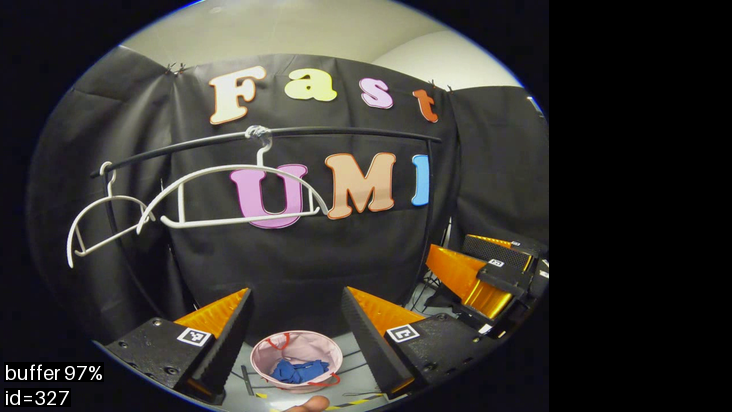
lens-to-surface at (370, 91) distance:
59.2 centimetres
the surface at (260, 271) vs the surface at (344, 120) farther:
the surface at (260, 271)
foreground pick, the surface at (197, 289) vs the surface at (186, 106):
the surface at (186, 106)
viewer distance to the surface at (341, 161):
64.8 centimetres
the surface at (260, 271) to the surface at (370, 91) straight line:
104.2 centimetres
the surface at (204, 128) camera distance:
65.7 centimetres
